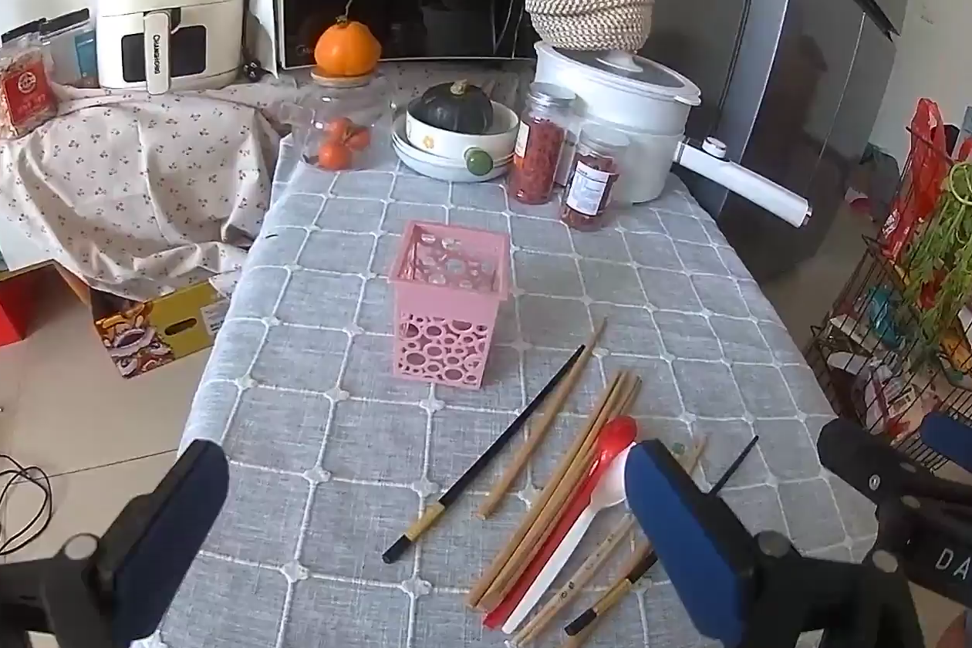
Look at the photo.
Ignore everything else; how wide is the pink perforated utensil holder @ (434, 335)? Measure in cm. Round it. 7cm
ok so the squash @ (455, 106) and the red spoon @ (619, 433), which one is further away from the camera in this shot Farther: the squash
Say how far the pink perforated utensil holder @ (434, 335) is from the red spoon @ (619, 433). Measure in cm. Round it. It comes to 15cm.
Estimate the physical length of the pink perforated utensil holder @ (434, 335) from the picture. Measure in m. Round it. Somewhere around 0.12m.
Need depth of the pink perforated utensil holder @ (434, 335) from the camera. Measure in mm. Depth: 330mm.
